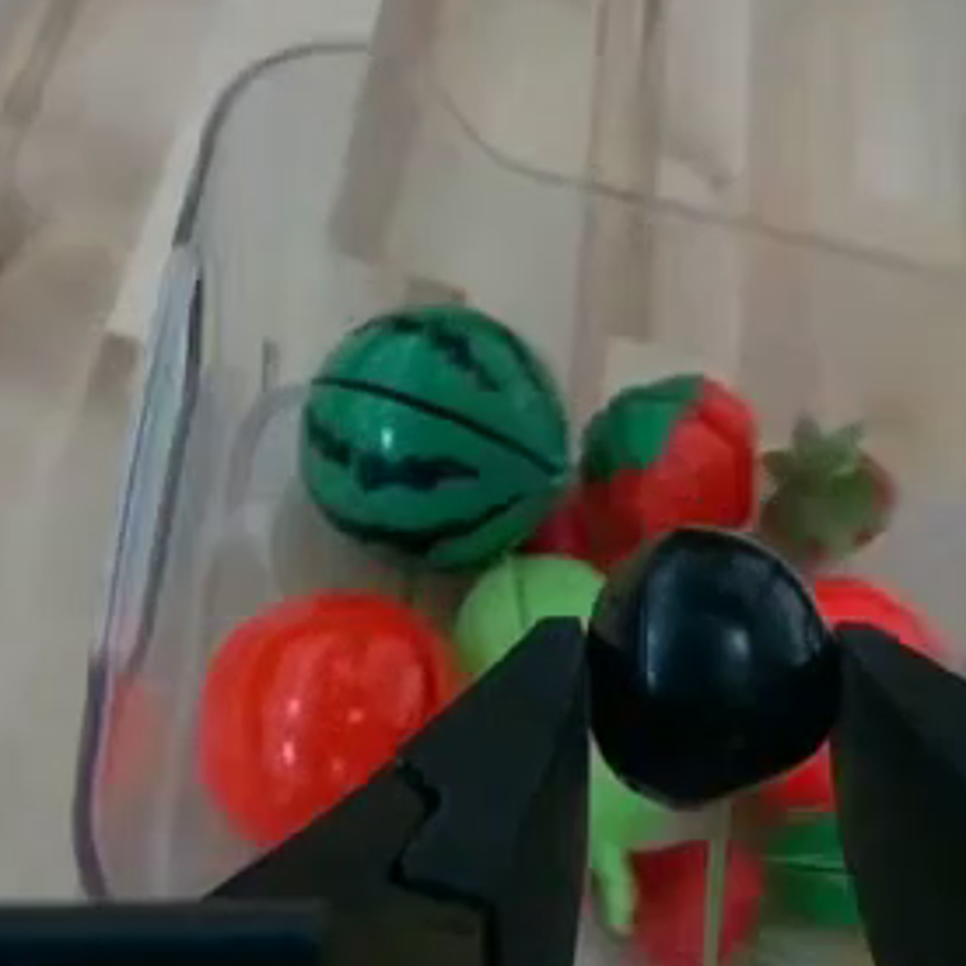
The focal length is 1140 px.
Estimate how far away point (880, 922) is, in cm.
8.8
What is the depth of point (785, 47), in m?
0.427
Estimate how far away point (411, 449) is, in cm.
23.7
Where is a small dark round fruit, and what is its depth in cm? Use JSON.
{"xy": [705, 663], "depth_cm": 9.4}
